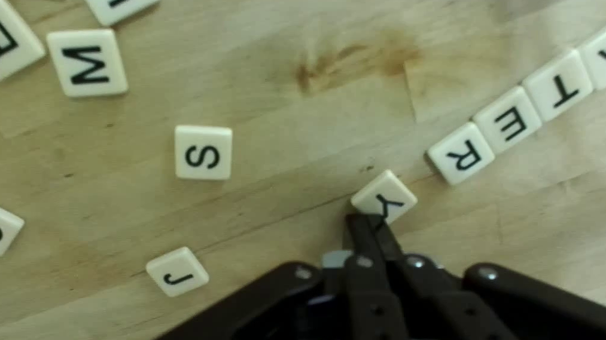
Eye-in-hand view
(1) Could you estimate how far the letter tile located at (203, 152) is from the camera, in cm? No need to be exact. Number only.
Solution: 15
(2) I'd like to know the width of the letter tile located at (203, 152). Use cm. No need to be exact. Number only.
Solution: 2
